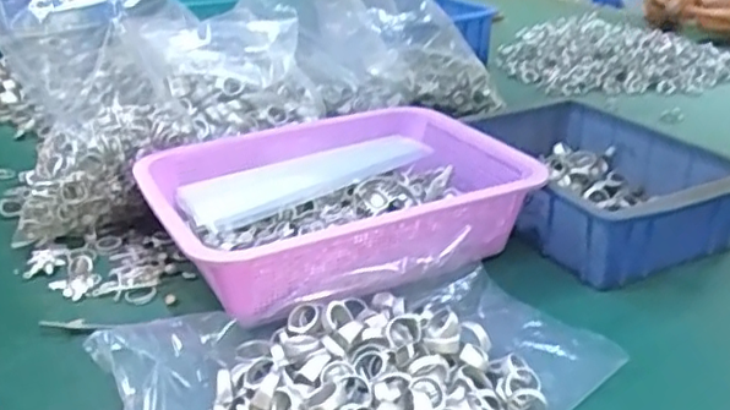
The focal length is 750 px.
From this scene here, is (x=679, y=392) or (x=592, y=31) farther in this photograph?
(x=592, y=31)

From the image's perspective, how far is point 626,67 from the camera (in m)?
1.044

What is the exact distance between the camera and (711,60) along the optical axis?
106.5 cm

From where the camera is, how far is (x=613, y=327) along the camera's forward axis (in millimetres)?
551

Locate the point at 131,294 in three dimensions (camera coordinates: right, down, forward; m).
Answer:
(-0.188, 0.072, 0.595)

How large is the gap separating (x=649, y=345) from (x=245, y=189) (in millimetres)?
359

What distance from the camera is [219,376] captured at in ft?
1.533

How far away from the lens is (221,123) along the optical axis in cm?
78.5

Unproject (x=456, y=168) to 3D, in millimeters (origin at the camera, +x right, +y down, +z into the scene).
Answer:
(82, -33, 672)

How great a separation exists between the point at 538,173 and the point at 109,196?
0.373 meters

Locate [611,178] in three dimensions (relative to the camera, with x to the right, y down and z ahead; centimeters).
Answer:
(24.0, -2.6, 73.4)

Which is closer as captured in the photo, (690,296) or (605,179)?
(690,296)

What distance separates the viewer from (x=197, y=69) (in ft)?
2.538

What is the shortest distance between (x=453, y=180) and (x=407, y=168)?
1.88 inches

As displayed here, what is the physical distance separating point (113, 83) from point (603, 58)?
666mm

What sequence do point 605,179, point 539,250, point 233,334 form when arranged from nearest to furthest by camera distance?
1. point 233,334
2. point 539,250
3. point 605,179

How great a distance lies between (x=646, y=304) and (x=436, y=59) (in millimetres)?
490

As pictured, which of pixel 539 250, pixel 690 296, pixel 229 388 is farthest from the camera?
pixel 539 250

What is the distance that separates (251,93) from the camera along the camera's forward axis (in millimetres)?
801

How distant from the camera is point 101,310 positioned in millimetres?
581

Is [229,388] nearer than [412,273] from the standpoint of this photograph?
Yes

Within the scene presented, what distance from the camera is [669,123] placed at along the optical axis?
919 millimetres

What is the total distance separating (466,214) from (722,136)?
0.434 metres
